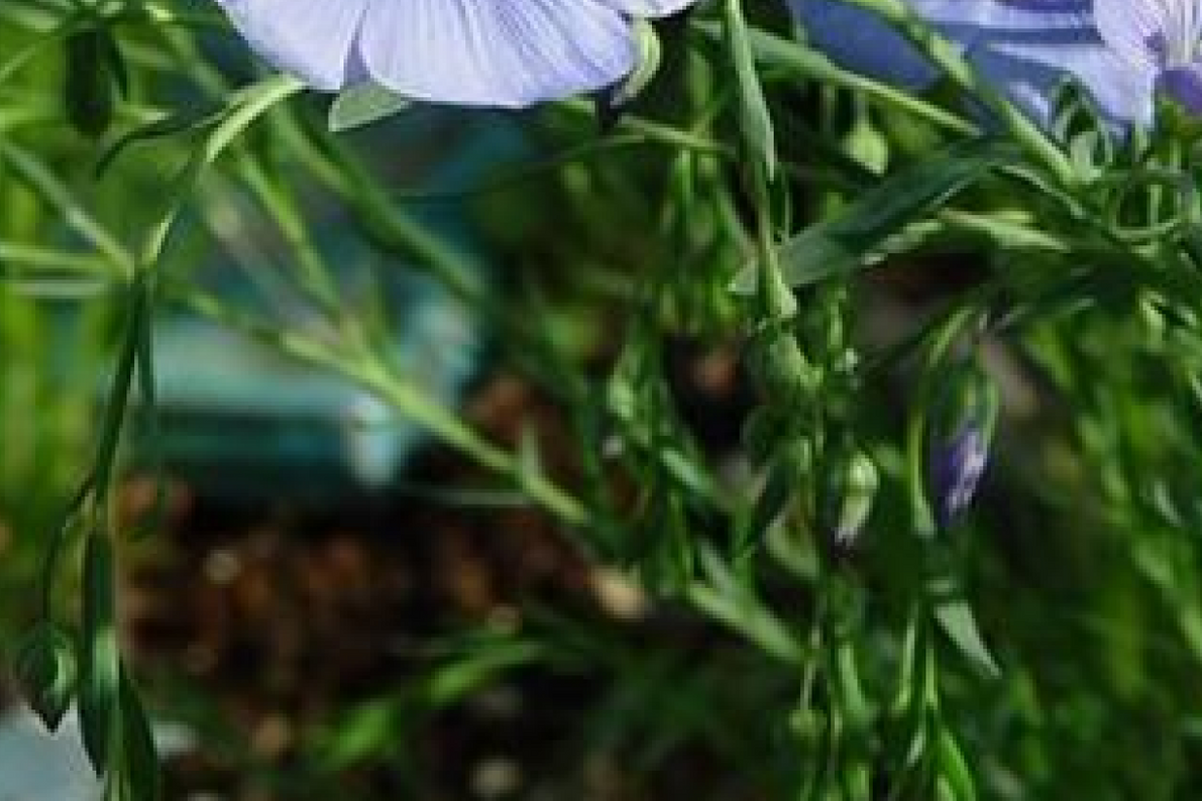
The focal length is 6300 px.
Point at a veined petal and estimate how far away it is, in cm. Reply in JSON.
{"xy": [485, 26], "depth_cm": 34.8}
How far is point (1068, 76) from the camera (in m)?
0.374
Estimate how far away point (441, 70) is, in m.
0.342
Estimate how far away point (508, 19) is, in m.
0.349
